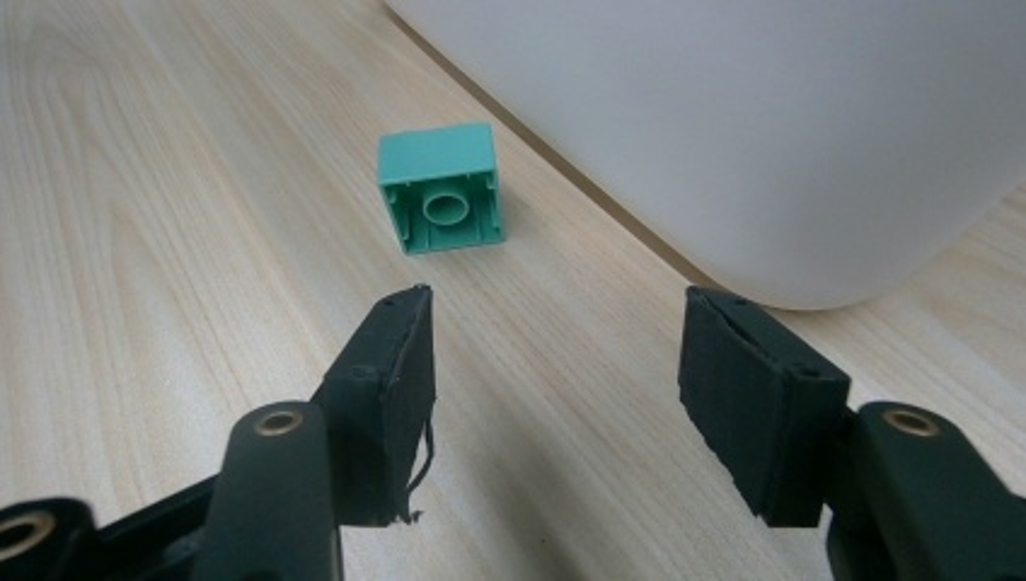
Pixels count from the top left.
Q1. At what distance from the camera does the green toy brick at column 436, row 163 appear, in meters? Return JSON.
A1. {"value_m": 0.140}

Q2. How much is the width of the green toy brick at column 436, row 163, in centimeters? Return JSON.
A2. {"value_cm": 3.2}

